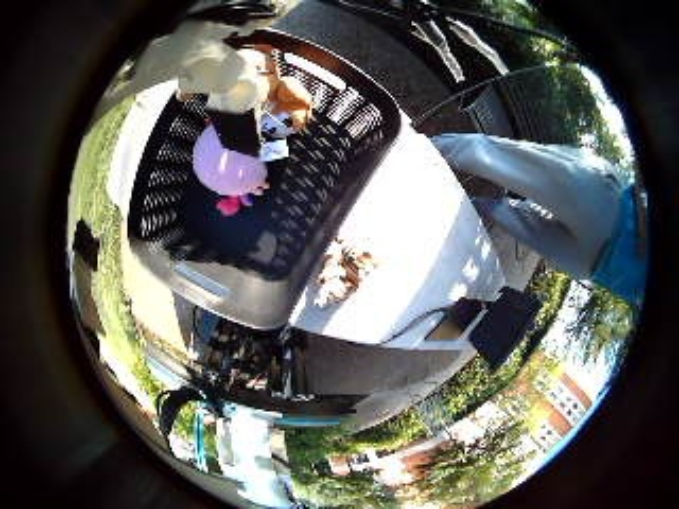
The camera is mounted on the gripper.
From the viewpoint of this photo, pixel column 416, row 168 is 35.1 centimetres away.
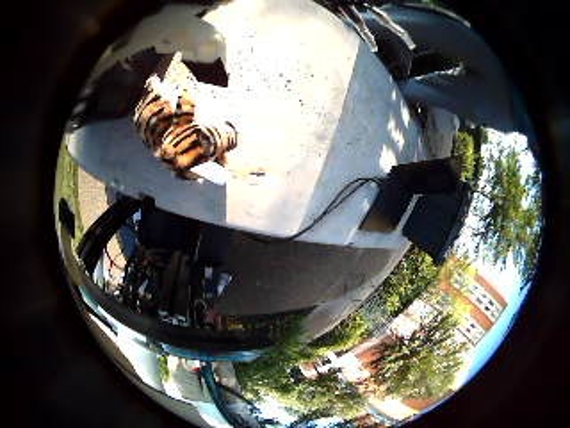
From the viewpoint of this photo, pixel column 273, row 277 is 108.5 centimetres away.
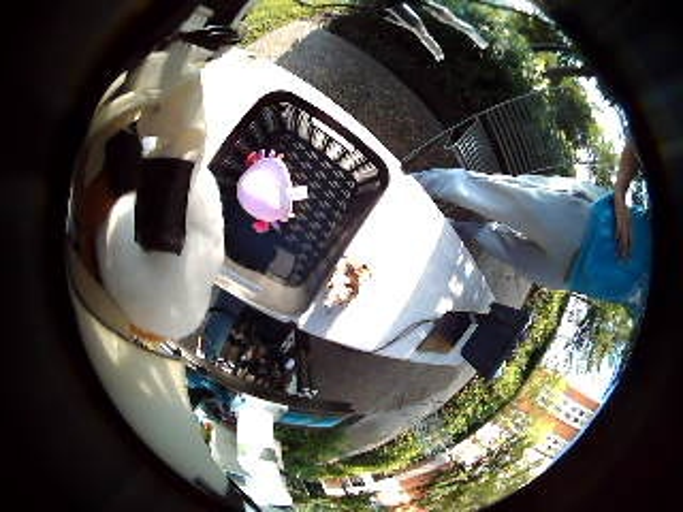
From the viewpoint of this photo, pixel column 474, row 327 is 81.8 centimetres away.
